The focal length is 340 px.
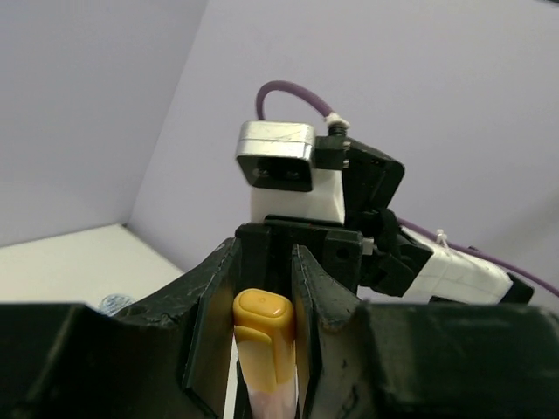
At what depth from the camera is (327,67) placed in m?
0.733

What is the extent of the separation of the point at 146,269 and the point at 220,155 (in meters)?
0.331

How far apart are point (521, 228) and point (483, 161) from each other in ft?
0.469

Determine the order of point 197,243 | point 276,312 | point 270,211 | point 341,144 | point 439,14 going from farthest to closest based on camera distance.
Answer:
point 197,243
point 439,14
point 270,211
point 341,144
point 276,312

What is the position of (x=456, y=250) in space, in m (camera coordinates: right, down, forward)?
(0.188, 0.040, 0.363)

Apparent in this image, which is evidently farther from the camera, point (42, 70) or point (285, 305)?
point (42, 70)

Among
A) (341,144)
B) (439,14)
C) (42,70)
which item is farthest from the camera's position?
(439,14)

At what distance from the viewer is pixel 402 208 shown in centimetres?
71.0

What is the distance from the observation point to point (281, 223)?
0.649ft

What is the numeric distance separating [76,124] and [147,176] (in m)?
0.293

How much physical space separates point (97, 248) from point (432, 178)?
2.454 feet

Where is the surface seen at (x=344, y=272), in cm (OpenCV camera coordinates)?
(3.5, 3.2, 18.5)

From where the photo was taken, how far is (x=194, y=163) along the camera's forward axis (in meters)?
0.914

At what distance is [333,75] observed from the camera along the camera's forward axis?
2.396ft

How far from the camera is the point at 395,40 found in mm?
669

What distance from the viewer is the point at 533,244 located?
63.6cm

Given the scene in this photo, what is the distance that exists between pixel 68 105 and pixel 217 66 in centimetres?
34.8

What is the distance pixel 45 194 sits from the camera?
28.93 inches

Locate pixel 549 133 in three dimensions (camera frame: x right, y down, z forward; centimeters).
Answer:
(47.3, -13.8, 59.4)

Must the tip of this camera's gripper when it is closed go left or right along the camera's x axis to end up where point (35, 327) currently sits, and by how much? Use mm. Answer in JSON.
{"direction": "left", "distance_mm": 18}

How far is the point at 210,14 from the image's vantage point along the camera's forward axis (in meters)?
0.827

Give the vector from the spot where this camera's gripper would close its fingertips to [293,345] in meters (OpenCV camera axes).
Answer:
(0.011, 0.029, -0.031)

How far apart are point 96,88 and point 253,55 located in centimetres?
35.0

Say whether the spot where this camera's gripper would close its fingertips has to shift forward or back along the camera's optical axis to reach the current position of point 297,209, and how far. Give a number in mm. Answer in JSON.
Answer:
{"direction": "forward", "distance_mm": 53}

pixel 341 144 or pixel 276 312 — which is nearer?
pixel 276 312

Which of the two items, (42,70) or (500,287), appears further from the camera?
(42,70)

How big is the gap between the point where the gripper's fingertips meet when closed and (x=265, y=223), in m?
0.051
